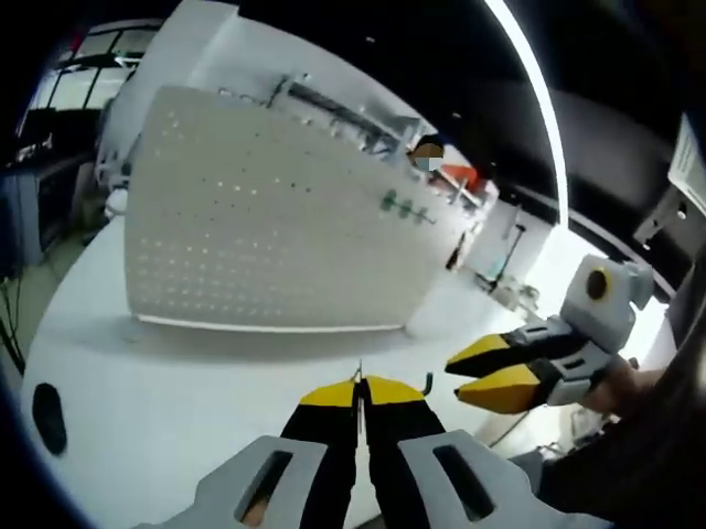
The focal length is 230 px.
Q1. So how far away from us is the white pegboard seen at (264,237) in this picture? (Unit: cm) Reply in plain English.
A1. Along the camera's viewing axis, the white pegboard seen at (264,237) is 33.9 centimeters out.

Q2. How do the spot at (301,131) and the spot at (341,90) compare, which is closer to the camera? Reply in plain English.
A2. Of the spot at (301,131) and the spot at (341,90), the one in front from the camera's view is the spot at (301,131).

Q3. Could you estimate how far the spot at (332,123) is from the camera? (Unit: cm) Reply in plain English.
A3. The estimated depth of the spot at (332,123) from the camera is 245.9 centimeters.

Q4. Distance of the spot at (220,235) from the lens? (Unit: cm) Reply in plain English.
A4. The camera sees the spot at (220,235) at a depth of 30.0 centimeters.

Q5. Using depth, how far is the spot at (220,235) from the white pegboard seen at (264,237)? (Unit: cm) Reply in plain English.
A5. A string stretched from the spot at (220,235) to the white pegboard seen at (264,237) would measure 7.0 centimeters.

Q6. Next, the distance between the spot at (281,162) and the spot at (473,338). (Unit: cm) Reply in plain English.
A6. Between the spot at (281,162) and the spot at (473,338), the distance is 90.1 centimeters.

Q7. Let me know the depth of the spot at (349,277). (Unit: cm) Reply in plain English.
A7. In this image, the depth of the spot at (349,277) is roughly 47.3 centimeters.

